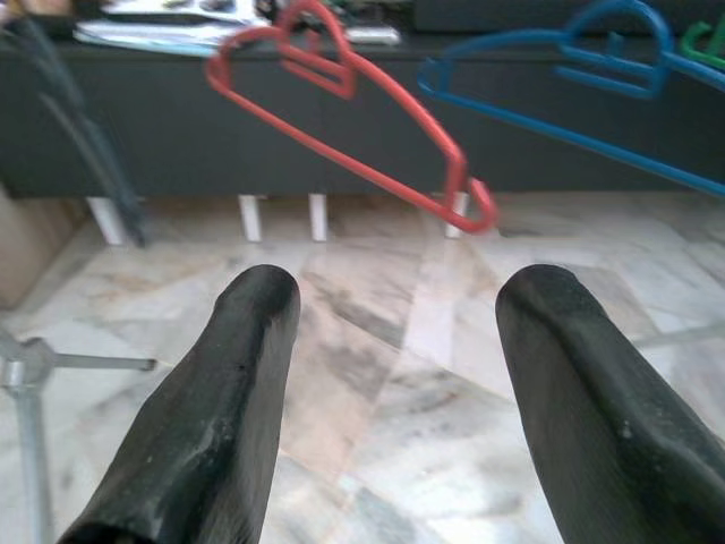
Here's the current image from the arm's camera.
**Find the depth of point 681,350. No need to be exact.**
About 101 cm

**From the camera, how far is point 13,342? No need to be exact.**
About 56 cm

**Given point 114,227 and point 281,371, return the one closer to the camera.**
Point 281,371

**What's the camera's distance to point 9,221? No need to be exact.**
About 102 cm

